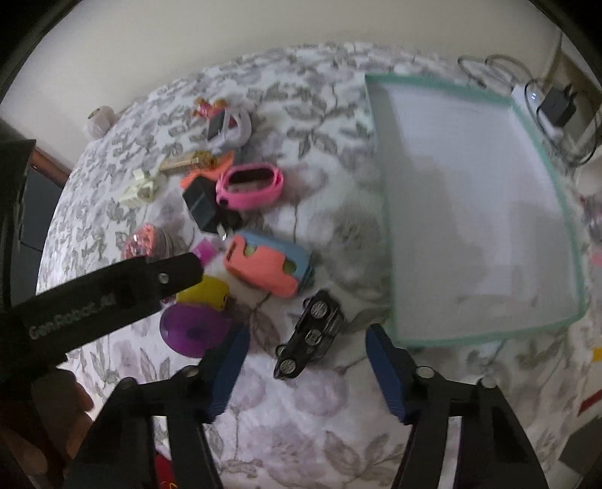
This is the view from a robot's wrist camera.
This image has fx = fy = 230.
From this vantage point, how far off is the point at (443, 367)? (in millimetres)
Around 146mm.
Would you say the point at (339, 246) lies more than 120mm from where the camera is?
Yes.
Between the point at (300, 307) and the point at (339, 246), how far is it? (in millimetres)
Around 58mm.
Camera distance of the point at (273, 93)? (in millimetres)
Around 256mm.
Camera distance of the point at (427, 376)? (in millimetres)
Around 69mm.
I want to know how far the point at (354, 378) is from the point at (443, 367). (in millimetres)
Around 73mm.
Give the depth of the point at (354, 378) relative to the camera. (in millimetres)
Around 159mm.
What's the distance from my viewpoint to the point at (120, 231)? (in millimetres)
Around 256mm.
